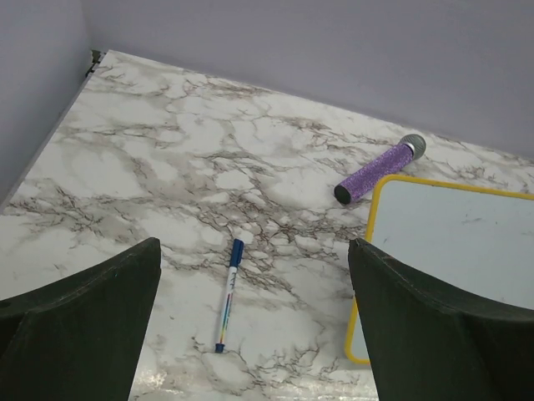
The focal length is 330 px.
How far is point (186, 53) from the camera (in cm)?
61.6
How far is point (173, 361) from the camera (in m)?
0.34
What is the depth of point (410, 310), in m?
0.09
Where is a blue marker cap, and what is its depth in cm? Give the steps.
Position in the image: (238, 246)
Endpoints: (234, 266), (239, 239)
Span in pixels = sqrt((239 - 234)^2 + (266 - 239)^2) = 27 px
Actual span ≈ 3.6 cm
Depth = focal length * actual span / span in pixels = 330 * 3.6 / 27 = 44.0 cm
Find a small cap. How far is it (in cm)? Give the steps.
Position in the image: (342, 194)
Endpoints: (334, 187), (349, 202)
Span in pixels = sqrt((349 - 334)^2 + (202 - 187)^2) = 21 px
Actual span ≈ 3.3 cm
Depth = focal length * actual span / span in pixels = 330 * 3.3 / 21 = 51.9 cm
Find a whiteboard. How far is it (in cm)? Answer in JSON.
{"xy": [459, 233], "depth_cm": 36.5}
